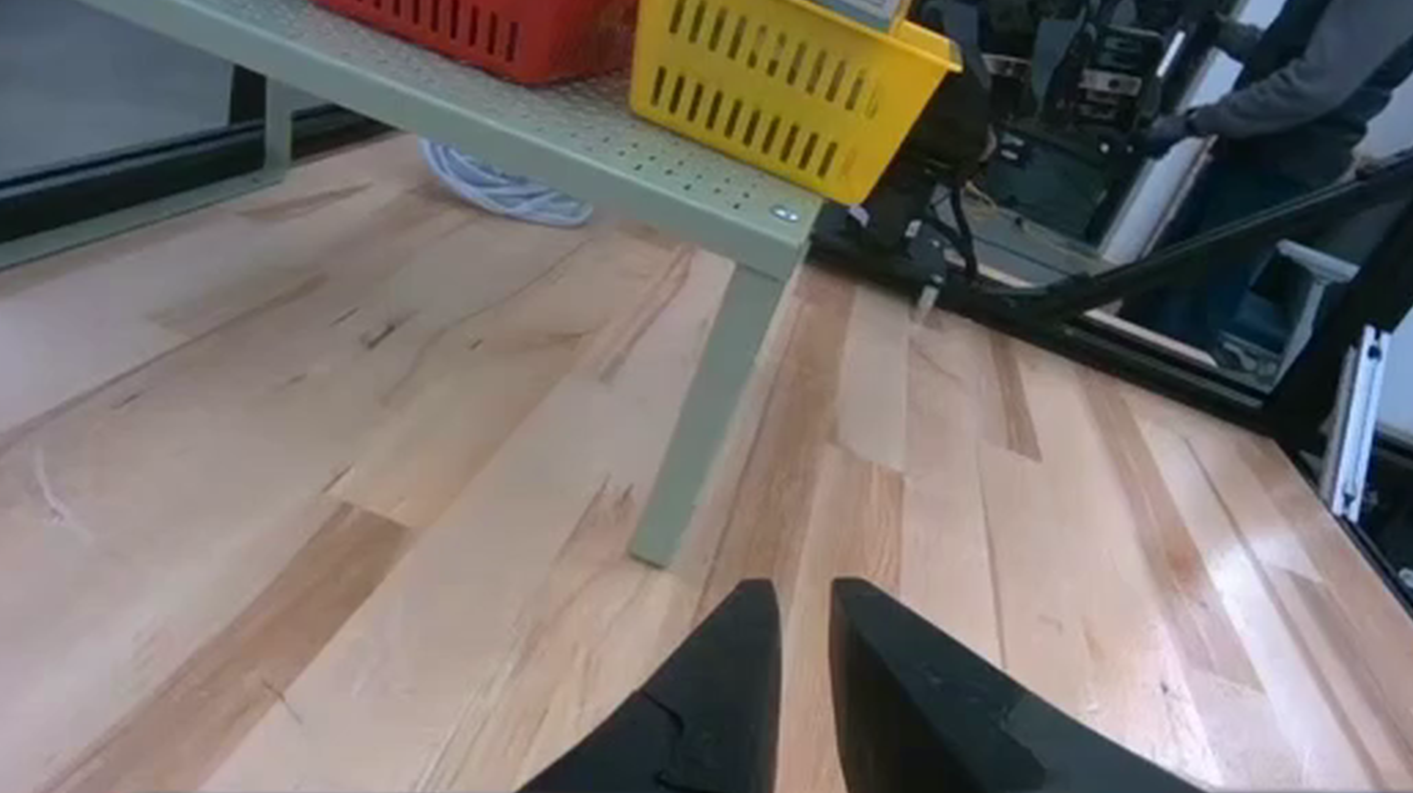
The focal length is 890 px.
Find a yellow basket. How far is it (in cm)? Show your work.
Position in the image: (769, 78)
Endpoints: (638, 36), (913, 124)
Size in the image = sqrt((913 - 638)**2 + (124 - 36)**2) = 289 px
Physical size ~ 9.7 cm
Distance = focal length * physical size / size in the image = 890 * 9.7 / 289 = 29.9 cm
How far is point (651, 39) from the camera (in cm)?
29.9
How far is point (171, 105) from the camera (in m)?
2.94
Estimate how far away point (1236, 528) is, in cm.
54.2
